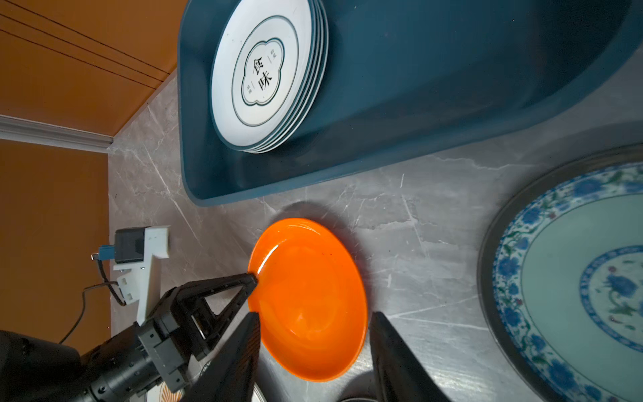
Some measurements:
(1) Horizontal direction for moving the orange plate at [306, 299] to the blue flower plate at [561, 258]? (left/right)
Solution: right
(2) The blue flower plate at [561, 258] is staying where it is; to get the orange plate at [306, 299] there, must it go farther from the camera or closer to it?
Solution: closer
